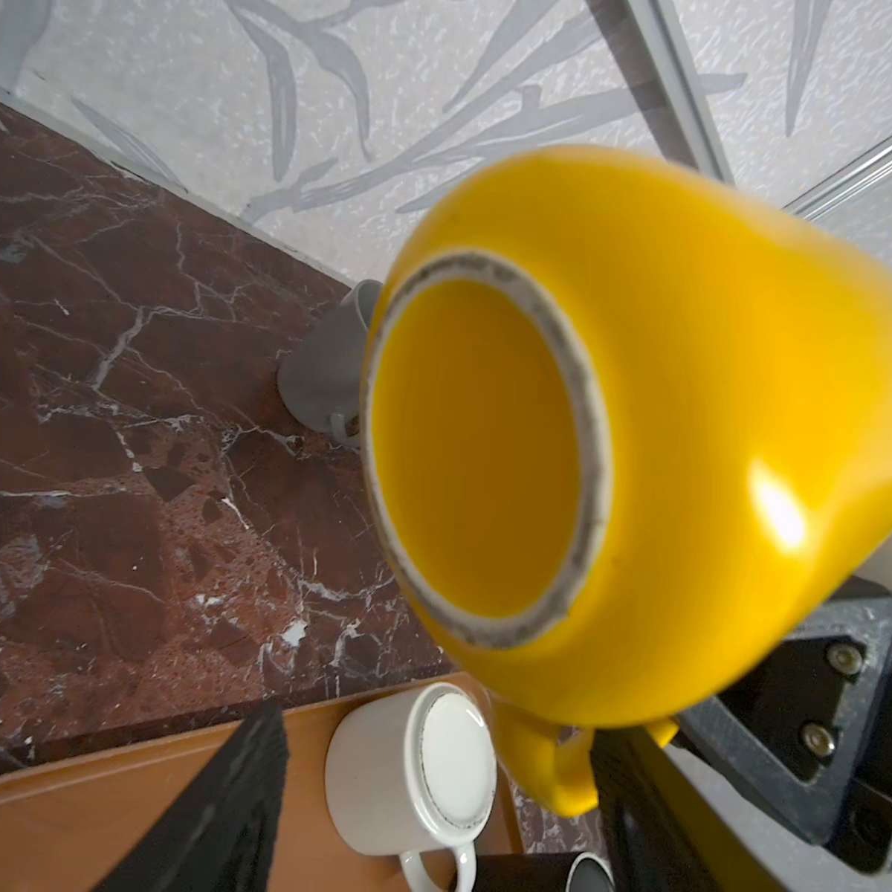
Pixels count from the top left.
In this wrist-cam shot, is the brown tray at (43,828) on the left or the right side of the fingers?
=> Left
Where's the white mug at (409,769) relative to the claw, left or right?
=> Left
Up or down, and how much, to bring the fingers in line with the white mug at (409,769) in the wrist camera picture?
=> Down: 0.194 metres
Tell me the up/down offset of the brown tray at (43,828) relative to the end effector's line of sight in the wrist image.
=> Down: 0.155 metres
